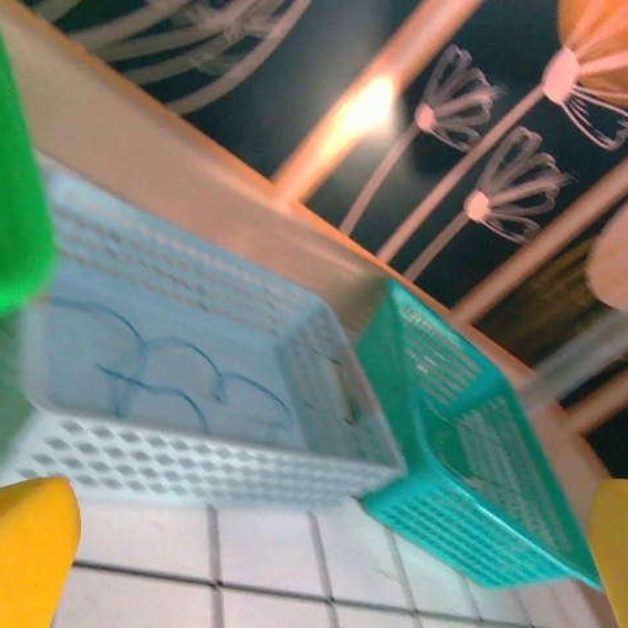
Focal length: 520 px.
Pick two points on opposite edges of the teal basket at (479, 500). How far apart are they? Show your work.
Physical span ≈ 33.4 cm
Edge pixels: (374, 315), (506, 586)
Span in pixels = √((506 - 374)² + (586 - 315)²) = 301 px
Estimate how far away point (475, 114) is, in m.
0.586
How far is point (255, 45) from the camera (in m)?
0.495
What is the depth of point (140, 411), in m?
0.373
